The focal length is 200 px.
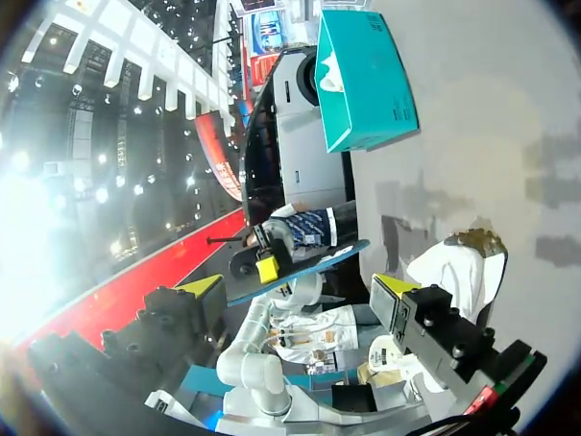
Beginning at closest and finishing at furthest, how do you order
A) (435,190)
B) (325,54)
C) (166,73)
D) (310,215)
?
(435,190) < (325,54) < (310,215) < (166,73)

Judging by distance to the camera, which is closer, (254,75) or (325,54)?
(325,54)

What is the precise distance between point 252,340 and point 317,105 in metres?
2.684

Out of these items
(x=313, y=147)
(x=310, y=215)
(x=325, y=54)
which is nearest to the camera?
(x=325, y=54)

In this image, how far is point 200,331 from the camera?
0.074 meters

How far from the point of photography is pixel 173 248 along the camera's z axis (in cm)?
542.2

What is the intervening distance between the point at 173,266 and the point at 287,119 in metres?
5.316

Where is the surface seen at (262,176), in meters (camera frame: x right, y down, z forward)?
(-0.395, -0.586, 2.811)

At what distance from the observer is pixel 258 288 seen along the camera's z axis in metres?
0.241

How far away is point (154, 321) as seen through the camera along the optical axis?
6.0cm

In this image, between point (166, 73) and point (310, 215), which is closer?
point (310, 215)

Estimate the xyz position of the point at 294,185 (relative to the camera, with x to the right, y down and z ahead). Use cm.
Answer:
(4.9, -42.3, 265.3)

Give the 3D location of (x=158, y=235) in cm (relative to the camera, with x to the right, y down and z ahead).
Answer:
(-390.2, 57.9, 512.8)

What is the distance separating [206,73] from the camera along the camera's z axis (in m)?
5.539

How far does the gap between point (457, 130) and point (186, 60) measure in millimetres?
7867

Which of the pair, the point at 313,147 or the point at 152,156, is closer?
the point at 313,147

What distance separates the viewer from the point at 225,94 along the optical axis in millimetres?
5932

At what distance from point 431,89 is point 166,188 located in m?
6.515

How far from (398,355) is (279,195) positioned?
2.770 metres

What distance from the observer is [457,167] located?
0.219m

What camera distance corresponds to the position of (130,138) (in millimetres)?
3856

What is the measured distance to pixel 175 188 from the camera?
561.1 cm

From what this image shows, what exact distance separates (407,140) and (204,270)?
23.841 ft
